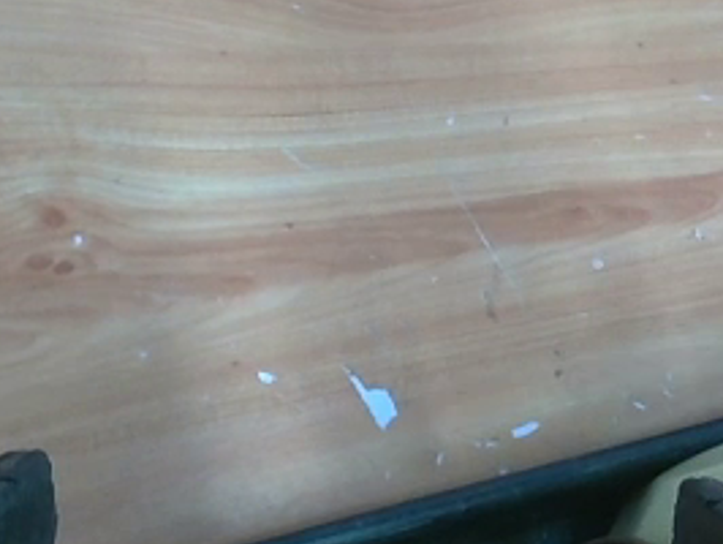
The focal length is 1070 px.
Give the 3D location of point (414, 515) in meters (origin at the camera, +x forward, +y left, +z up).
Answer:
(0.220, -0.011, -0.051)

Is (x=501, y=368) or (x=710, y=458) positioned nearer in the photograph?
(x=710, y=458)

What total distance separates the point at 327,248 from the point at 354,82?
46 mm

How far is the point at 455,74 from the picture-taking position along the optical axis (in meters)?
0.290

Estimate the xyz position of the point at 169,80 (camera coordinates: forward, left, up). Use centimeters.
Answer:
(25.3, 4.5, 4.5)

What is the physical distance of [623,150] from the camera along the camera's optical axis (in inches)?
12.14

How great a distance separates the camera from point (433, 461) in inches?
10.00

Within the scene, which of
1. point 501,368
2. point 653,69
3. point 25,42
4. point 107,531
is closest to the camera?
point 107,531

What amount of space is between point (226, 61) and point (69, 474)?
10.6 centimetres

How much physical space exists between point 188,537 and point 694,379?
0.152 m

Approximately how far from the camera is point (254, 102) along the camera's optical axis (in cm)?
26.1

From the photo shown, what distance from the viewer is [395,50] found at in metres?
0.284

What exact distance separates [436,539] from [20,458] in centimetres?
12.0

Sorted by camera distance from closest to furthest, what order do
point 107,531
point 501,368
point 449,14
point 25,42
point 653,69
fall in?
point 107,531, point 25,42, point 501,368, point 449,14, point 653,69

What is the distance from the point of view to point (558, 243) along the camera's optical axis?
28.9cm

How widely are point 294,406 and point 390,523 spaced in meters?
0.040

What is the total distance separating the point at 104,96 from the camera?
9.64 inches

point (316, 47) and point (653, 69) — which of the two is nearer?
point (316, 47)

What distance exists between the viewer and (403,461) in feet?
0.822

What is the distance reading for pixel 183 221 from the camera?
0.244m

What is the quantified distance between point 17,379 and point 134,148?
0.196 feet

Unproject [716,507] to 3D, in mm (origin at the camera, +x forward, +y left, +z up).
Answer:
(130, -44, -29)

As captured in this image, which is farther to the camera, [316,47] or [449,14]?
[449,14]
